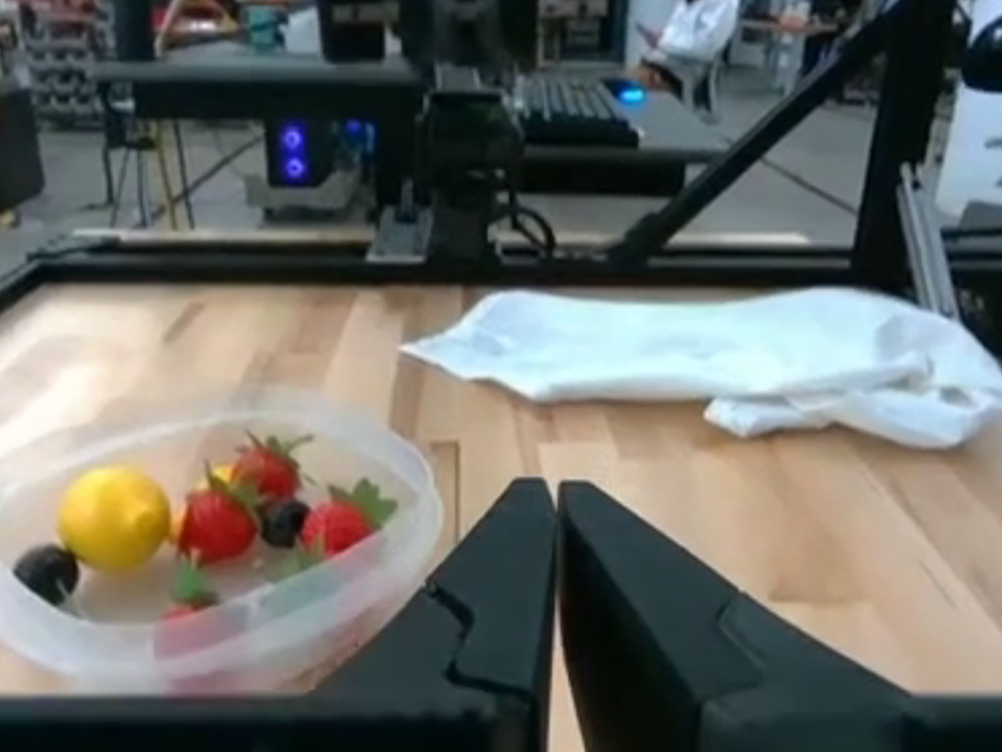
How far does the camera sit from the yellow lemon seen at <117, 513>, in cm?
The depth is 36.7cm.
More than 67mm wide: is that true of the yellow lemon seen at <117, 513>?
no
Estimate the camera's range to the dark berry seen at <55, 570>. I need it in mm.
The depth is 359mm.
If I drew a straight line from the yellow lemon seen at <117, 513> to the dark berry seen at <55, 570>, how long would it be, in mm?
That's roughly 33mm.
